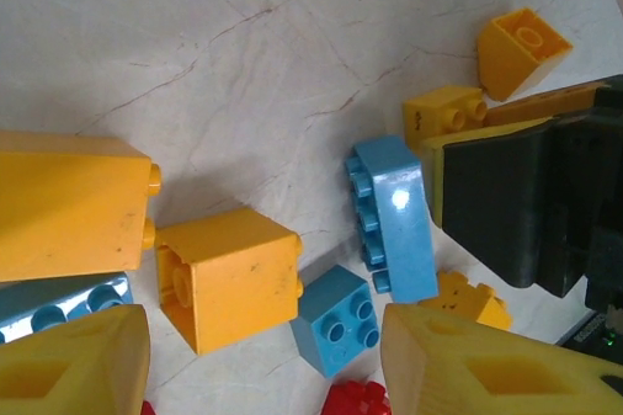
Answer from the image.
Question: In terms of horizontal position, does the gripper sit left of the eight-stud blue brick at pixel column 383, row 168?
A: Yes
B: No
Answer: A: Yes

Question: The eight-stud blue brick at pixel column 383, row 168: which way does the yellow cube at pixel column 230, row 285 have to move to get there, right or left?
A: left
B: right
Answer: B: right

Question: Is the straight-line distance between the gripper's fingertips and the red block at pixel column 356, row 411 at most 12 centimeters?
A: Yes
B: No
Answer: B: No

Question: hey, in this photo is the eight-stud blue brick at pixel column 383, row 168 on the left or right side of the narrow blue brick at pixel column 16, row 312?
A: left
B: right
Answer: B: right

